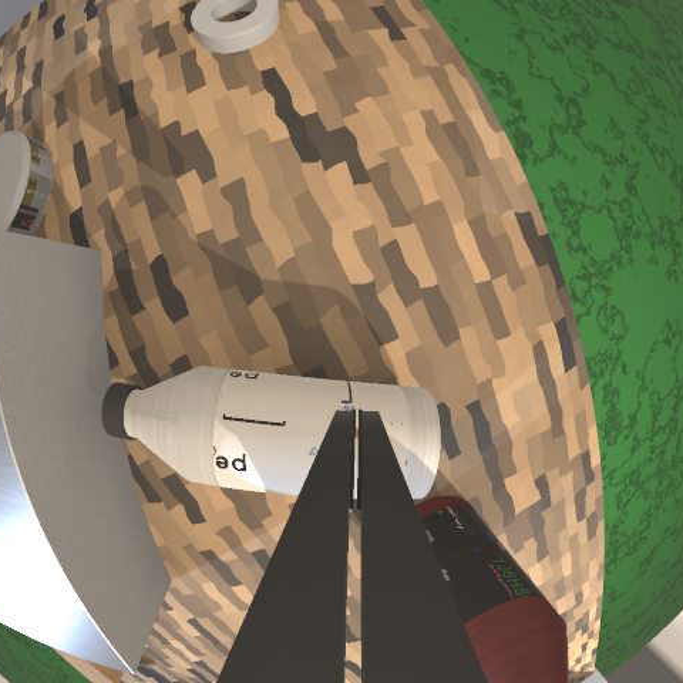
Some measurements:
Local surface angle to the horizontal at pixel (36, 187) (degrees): 90
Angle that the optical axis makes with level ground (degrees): 82
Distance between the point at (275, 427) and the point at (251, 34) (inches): 9.2
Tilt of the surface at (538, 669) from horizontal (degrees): 61
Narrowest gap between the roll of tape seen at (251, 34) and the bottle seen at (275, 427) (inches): 8.0
